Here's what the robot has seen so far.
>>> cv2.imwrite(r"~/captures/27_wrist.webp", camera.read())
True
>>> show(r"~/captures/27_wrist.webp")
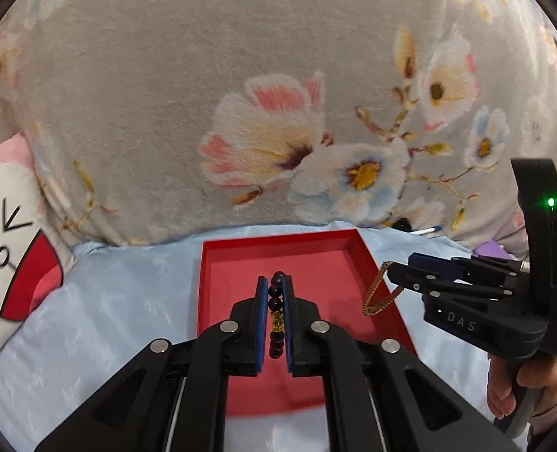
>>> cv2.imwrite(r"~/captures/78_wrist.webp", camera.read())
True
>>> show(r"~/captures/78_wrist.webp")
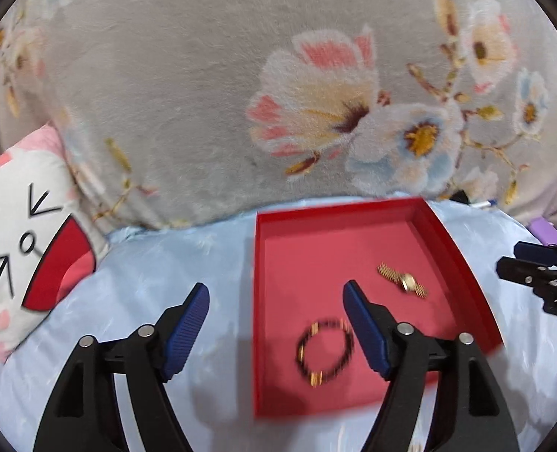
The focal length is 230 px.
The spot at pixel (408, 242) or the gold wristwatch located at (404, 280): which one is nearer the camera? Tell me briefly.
The gold wristwatch located at (404, 280), I think.
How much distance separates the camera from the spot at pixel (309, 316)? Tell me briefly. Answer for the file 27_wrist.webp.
It's 0.083 m away.
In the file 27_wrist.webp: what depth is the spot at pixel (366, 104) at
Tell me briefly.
The depth is 0.270 m.
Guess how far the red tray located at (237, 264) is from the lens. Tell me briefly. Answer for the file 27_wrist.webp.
Close to 0.350 m.
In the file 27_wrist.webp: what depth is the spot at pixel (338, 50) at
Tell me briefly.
That's 0.214 m.
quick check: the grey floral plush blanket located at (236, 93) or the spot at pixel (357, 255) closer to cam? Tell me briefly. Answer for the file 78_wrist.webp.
That would be the grey floral plush blanket located at (236, 93).
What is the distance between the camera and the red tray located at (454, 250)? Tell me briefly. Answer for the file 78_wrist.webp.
It's 0.218 m away.
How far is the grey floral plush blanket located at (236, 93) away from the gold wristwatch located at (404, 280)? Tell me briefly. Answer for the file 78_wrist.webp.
About 0.306 m.
